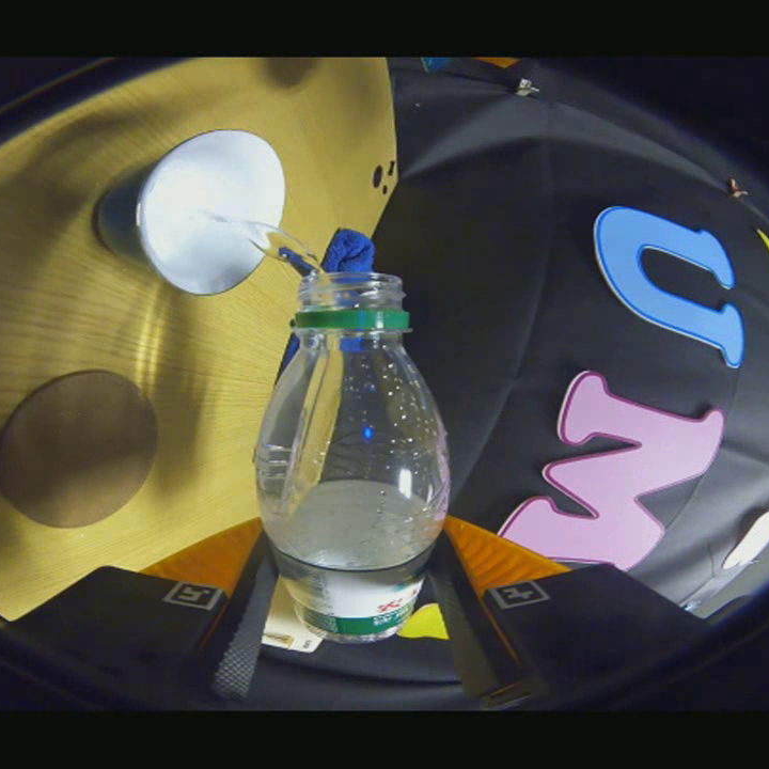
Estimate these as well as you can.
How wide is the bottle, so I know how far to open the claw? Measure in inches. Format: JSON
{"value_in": 2.3}
